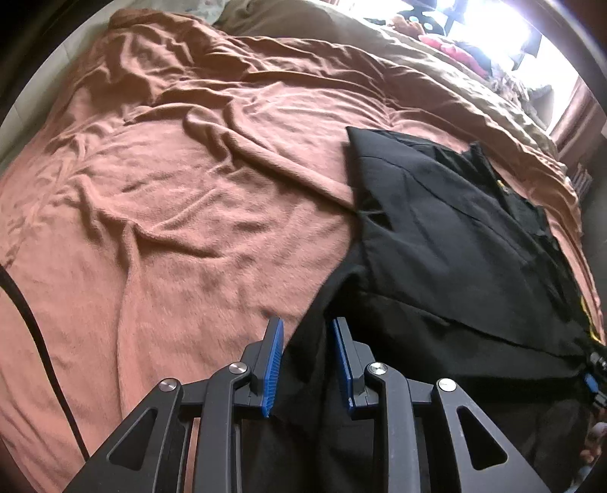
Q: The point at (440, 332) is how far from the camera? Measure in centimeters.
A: 11.7 centimeters
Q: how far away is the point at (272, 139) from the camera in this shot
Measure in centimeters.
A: 22.4 centimeters
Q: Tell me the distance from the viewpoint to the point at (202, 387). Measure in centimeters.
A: 6.9 centimeters
